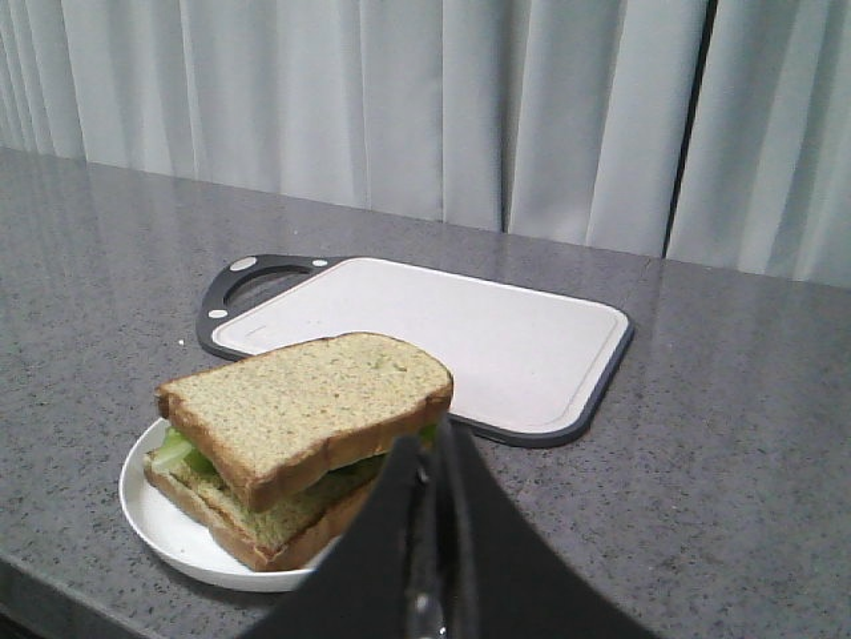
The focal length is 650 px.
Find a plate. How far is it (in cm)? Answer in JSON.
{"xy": [181, 542], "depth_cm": 33.1}
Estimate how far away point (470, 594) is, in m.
0.069
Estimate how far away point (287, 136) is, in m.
0.939
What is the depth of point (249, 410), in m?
0.334
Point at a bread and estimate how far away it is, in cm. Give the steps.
Position in the image: (285, 416)
Endpoints: (200, 450), (451, 375)
Span in pixels = sqrt((451 - 200)^2 + (450 - 375)^2) = 262 px
Actual span: about 13.9 cm
Depth = focal length * actual span / span in pixels = 650 * 13.9 / 262 = 34.5 cm
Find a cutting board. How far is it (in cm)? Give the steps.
Position in the image: (529, 356)
Endpoints: (202, 303), (606, 383)
Span in pixels = sqrt((606 - 202)^2 + (383 - 303)^2) = 412 px
Actual span: about 35.3 cm
Depth = focal length * actual span / span in pixels = 650 * 35.3 / 412 = 55.7 cm
